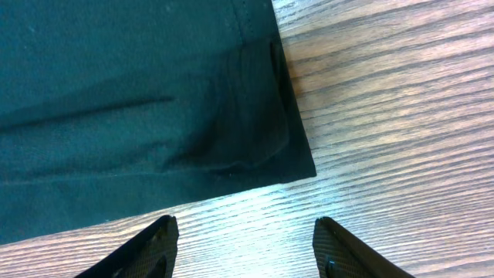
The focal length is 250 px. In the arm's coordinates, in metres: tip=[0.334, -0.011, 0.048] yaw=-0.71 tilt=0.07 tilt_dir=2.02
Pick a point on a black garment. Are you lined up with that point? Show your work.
Black garment: pixel (151, 123)
Spot straight below the gripper: (251, 162)
Error right in the picture ≈ -0.057 m
Error up in the picture ≈ 0.022 m
Picture right, in the arm's axes = (cos(yaw), sin(yaw)) = (cos(-0.71), sin(-0.71)) = (0.758, -0.652)
Picture up, in the arm's axes = (-sin(yaw), cos(yaw)) = (0.652, 0.758)
Move = error right × picture right + error up × picture up = -0.057 × (0.758, -0.652) + 0.022 × (0.652, 0.758) = (-0.029, 0.054) m
New position = tip + move = (0.334, -0.011) + (-0.029, 0.054) = (0.305, 0.043) m
Distance to move = √((-0.029)² + 0.054²) = 0.061 m
Lined up (within 0.02 m)? 0.061 ≥ 0.02, so no
